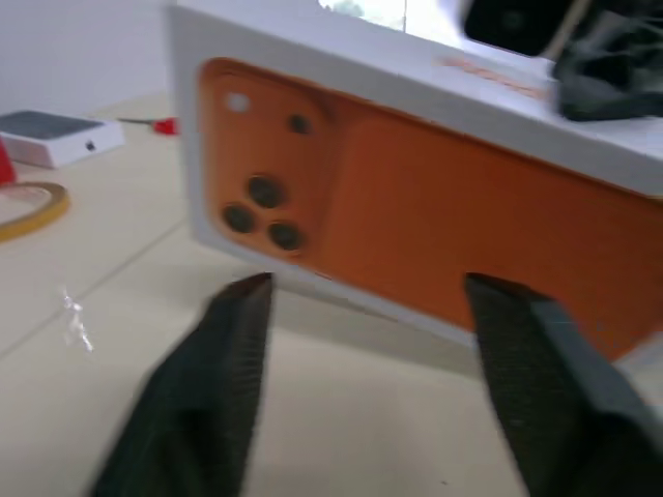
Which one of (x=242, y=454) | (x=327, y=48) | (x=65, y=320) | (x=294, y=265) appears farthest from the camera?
(x=65, y=320)

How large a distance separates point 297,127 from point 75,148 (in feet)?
1.430

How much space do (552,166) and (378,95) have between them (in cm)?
4.8

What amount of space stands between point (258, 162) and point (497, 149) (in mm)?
74

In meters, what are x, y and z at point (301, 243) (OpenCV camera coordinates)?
(-0.011, -0.002, 0.148)

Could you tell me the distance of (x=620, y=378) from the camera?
61 mm

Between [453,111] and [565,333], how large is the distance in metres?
0.061

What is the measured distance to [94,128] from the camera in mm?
471

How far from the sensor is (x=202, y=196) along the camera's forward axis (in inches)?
6.10

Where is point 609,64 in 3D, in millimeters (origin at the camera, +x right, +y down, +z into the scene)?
(70, -47, 102)

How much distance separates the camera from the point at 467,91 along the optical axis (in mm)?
102

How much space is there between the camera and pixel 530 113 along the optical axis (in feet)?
0.325

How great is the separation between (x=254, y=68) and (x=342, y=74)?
2.7cm

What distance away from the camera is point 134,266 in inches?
10.59

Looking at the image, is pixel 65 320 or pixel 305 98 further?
pixel 65 320

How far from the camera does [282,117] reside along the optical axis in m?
0.123

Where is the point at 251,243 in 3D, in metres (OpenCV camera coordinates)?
(-0.031, -0.003, 0.158)

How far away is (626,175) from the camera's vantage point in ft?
0.317

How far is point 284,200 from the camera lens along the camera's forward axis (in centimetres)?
14.0

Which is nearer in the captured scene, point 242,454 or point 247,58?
point 242,454

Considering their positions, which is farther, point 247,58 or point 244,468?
point 247,58

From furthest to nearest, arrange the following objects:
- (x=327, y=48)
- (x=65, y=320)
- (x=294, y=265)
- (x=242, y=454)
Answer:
(x=65, y=320) → (x=294, y=265) → (x=327, y=48) → (x=242, y=454)
